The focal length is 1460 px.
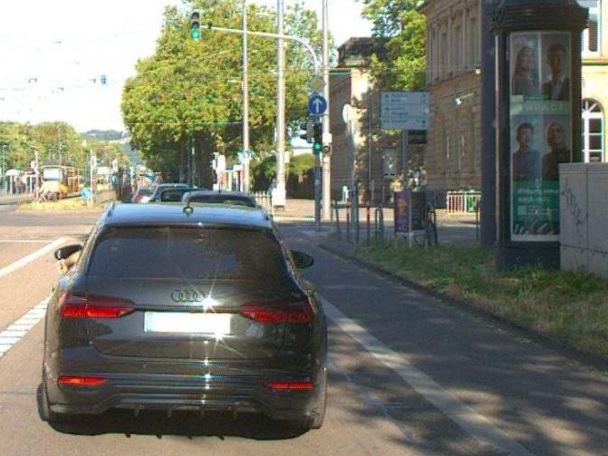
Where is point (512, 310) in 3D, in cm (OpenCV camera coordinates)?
(248, 94, 1782)

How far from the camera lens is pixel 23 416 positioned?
9.86 metres

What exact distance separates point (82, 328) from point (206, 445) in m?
1.02

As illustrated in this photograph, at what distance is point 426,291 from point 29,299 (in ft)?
20.7

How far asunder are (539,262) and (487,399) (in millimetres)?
12971

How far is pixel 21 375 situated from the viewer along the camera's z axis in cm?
1190

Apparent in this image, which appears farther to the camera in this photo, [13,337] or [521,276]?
[521,276]

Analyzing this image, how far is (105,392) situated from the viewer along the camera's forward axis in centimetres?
862

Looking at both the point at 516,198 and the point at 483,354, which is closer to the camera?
the point at 483,354

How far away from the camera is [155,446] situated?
8901 millimetres

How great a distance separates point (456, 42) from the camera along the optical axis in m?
70.2

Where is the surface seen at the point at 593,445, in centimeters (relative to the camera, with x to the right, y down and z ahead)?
(181, 131, 946)

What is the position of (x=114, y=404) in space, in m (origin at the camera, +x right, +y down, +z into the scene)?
(-1.12, 0.99, 8.60)

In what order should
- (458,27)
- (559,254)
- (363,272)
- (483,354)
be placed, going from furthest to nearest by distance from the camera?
(458,27), (363,272), (559,254), (483,354)

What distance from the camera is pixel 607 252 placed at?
21.2 metres

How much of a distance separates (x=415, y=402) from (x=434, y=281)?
1146 centimetres

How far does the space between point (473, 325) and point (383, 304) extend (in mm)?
2793

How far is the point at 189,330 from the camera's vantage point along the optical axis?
8809mm

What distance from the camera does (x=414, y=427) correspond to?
32.9ft

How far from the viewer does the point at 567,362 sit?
1419 centimetres

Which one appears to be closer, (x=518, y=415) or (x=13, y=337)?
(x=518, y=415)

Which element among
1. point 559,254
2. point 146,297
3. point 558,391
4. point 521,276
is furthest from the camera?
point 559,254

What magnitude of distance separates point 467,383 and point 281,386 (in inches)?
152
